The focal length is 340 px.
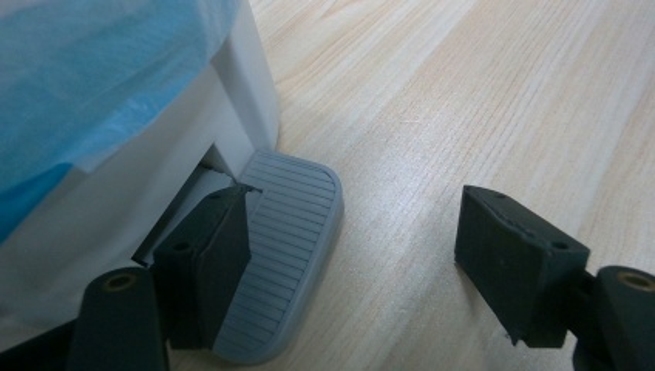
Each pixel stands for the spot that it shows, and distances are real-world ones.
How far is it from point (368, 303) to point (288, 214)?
40 millimetres

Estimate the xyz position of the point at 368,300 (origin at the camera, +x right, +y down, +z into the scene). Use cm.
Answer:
(1.3, 3.7, 10.7)

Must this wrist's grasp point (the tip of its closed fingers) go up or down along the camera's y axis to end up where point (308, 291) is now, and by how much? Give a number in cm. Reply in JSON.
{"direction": "down", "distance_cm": 2.6}

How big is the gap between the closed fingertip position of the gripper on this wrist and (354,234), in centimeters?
1.1

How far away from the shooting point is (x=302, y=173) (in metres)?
0.12

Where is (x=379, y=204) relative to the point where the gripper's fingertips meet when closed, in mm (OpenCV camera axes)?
(9, 0, 11)

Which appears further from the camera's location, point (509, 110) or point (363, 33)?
point (363, 33)

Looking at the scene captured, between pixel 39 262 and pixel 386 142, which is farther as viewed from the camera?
pixel 386 142

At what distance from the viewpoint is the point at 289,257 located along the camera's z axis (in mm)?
109

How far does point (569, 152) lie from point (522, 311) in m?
0.08

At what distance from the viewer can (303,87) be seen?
0.538 ft

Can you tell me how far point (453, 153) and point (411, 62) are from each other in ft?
0.19

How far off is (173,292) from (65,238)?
0.03m

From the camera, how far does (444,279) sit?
0.11 m

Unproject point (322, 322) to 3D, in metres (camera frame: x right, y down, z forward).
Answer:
(-0.002, 0.043, 0.105)

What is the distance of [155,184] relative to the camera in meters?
0.09

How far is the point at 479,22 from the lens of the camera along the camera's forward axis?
6.77 inches

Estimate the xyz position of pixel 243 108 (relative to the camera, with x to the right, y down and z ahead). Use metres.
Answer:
(-0.029, -0.026, 0.114)

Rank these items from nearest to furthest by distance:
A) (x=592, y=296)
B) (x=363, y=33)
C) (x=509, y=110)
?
(x=592, y=296), (x=509, y=110), (x=363, y=33)

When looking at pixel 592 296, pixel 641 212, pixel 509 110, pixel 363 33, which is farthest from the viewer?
pixel 363 33

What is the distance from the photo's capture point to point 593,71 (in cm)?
14.4

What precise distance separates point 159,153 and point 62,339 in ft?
0.15

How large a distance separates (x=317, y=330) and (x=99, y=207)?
0.227 ft

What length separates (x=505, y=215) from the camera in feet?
0.25

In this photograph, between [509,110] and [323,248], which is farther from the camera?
[509,110]

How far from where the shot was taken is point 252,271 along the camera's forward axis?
0.10m

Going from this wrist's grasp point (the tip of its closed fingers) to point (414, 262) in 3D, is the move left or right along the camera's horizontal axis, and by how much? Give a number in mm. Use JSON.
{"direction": "right", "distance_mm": 19}
